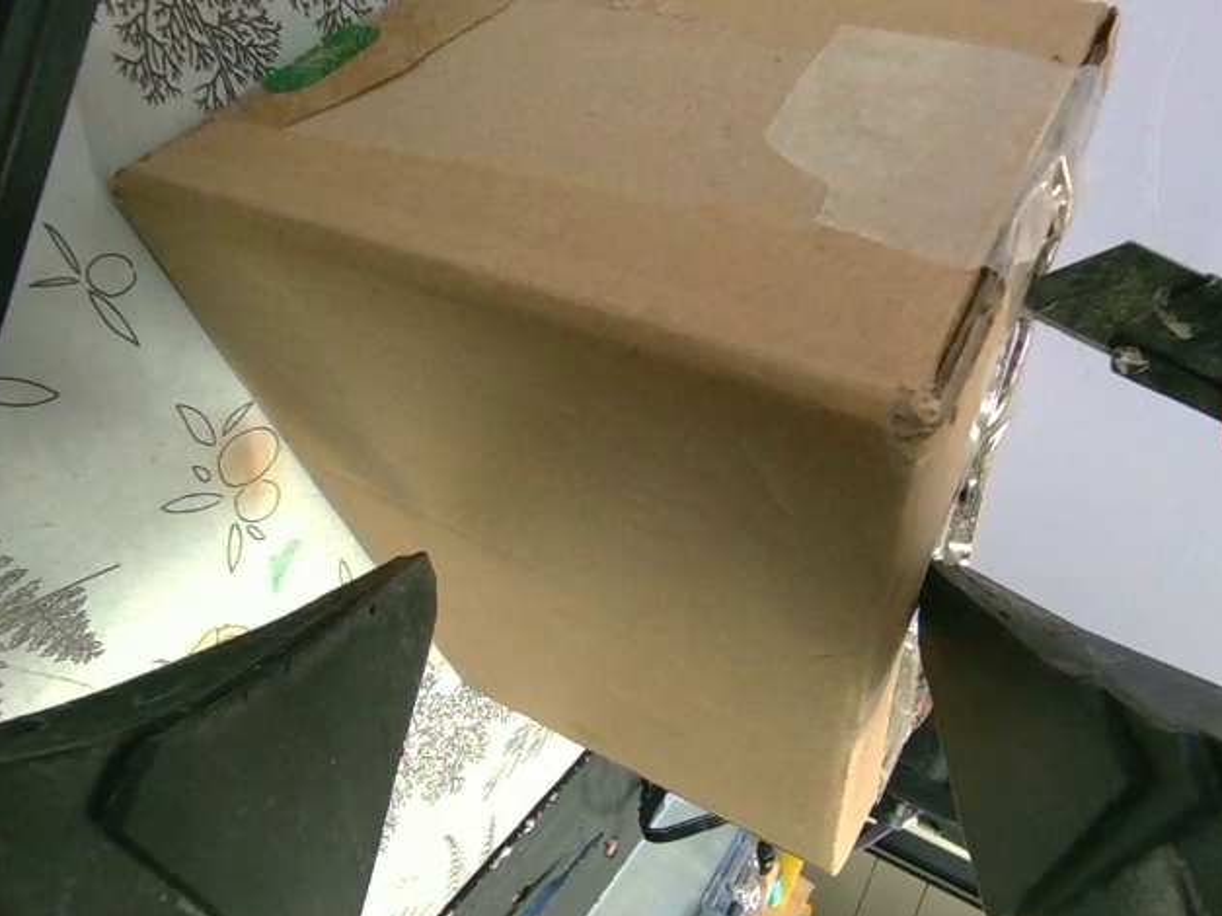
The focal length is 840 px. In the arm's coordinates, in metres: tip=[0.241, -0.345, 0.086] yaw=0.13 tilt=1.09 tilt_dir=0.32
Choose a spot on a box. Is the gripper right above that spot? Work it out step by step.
Box: pixel (595, 252)
Where the gripper would land: (675, 581)
Offset right in the image ≈ -0.016 m
Offset up in the image ≈ 0.070 m
Image right, in the arm's axes = (cos(yaw), sin(yaw)) = (cos(0.13), sin(0.13)) = (0.992, 0.130)
Image up, in the arm's axes = (-sin(yaw), cos(yaw)) = (-0.130, 0.992)
Move = offset right × image right + offset up × image up = -0.016 × (0.992, 0.130) + 0.070 × (-0.130, 0.992) = (-0.025, 0.067) m
Goal = tip + move = (0.241, -0.345) + (-0.025, 0.067) = (0.216, -0.278) m
Distance to move = √((-0.025)² + 0.067²) = 0.072 m
Lined up (within 0.02 m)? 0.072 ≥ 0.02, so no
